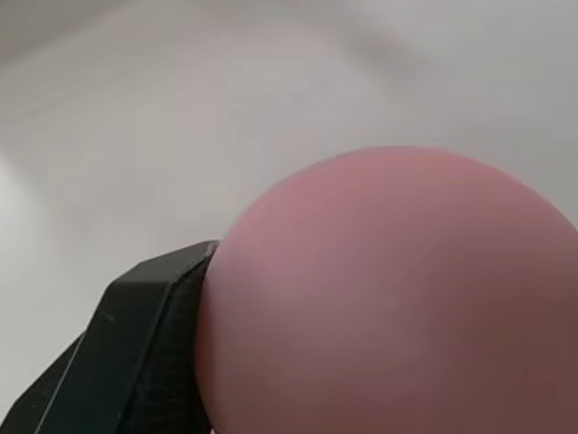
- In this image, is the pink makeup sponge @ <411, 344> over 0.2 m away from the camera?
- Nope
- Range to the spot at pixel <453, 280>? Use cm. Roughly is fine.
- 7 cm
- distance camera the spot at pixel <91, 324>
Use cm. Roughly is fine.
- 7 cm
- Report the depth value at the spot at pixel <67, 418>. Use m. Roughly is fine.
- 0.06 m
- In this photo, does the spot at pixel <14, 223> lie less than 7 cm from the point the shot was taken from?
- Nope
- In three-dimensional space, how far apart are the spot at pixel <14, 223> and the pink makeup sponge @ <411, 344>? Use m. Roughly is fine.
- 0.10 m
